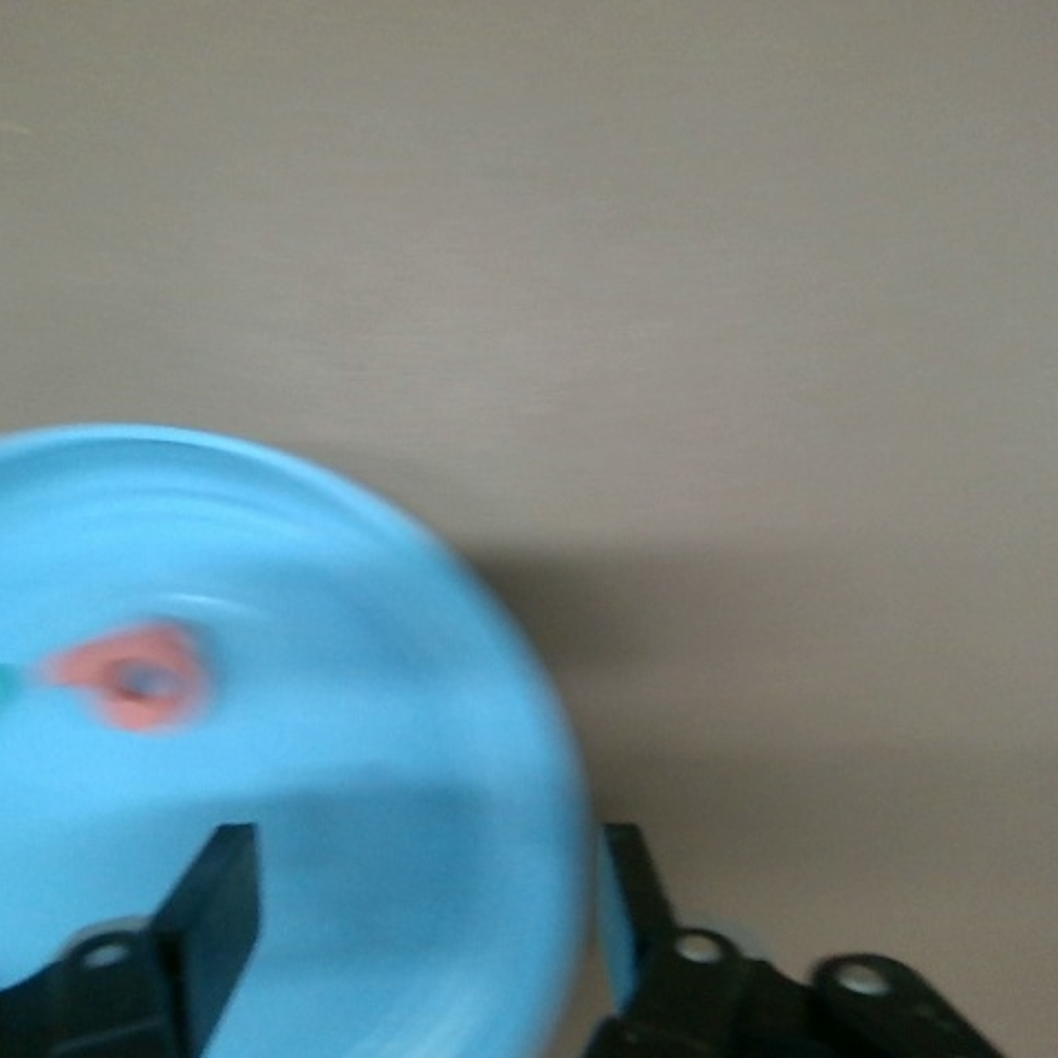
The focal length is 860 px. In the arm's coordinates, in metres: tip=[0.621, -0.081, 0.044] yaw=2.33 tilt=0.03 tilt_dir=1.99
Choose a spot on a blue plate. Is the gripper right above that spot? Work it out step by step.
Blue plate: at (382, 728)
Spot straight below the gripper: (433, 781)
Gap right in the image ≈ -0.012 m
Gap up in the image ≈ 0.013 m
Image right, in the arm's axes = (cos(yaw), sin(yaw)) = (cos(2.33), sin(2.33)) = (-0.688, 0.725)
Image up, in the arm's axes = (-sin(yaw), cos(yaw)) = (-0.725, -0.688)
Move = gap right × image right + gap up × image up = -0.012 × (-0.688, 0.725) + 0.013 × (-0.725, -0.688) = (-0.001, -0.018) m
Target = tip + move = (0.621, -0.081) + (-0.001, -0.018) = (0.620, -0.099) m
Distance to move = √((-0.001)² + (-0.018)²) = 0.018 m
Lined up (within 0.02 m)? 0.018 < 0.02, so yes
